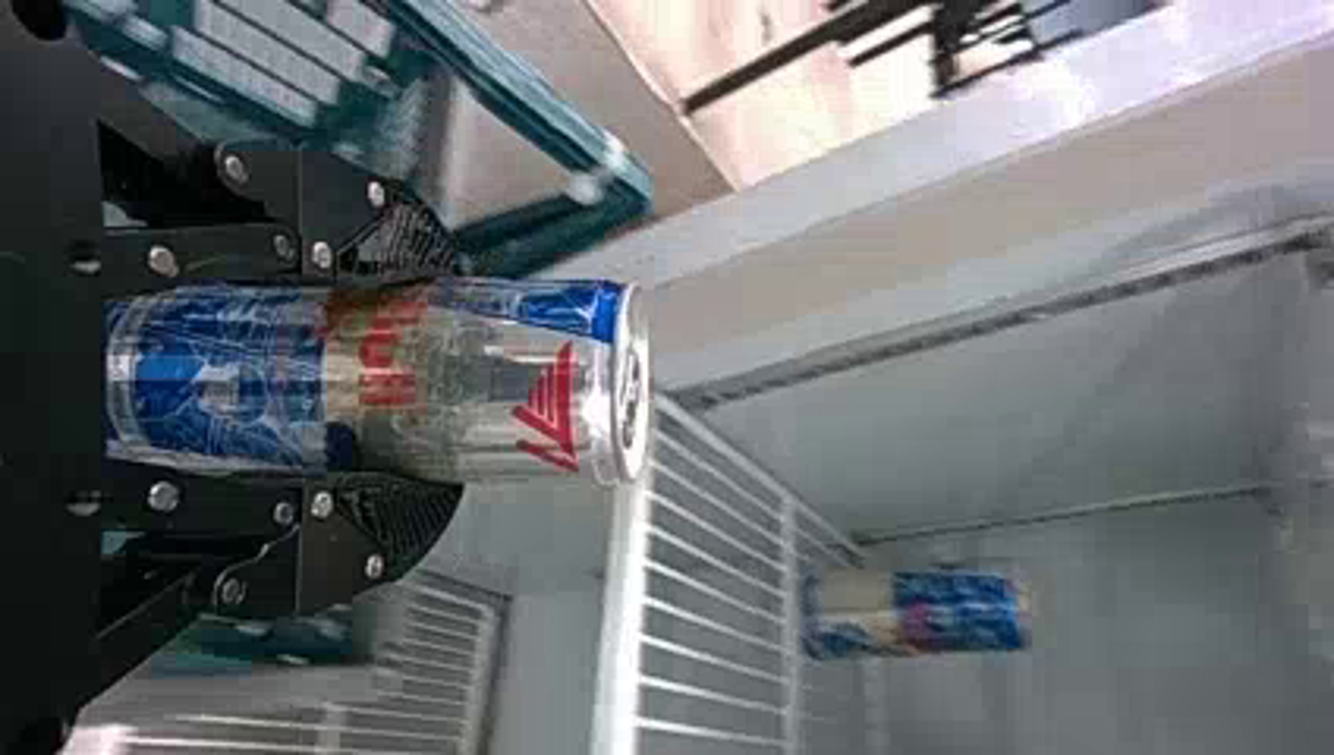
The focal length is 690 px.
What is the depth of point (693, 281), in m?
0.297
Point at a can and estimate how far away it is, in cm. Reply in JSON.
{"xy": [904, 611], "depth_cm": 40.2}
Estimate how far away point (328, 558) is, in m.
0.120
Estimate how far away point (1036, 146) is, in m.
0.230
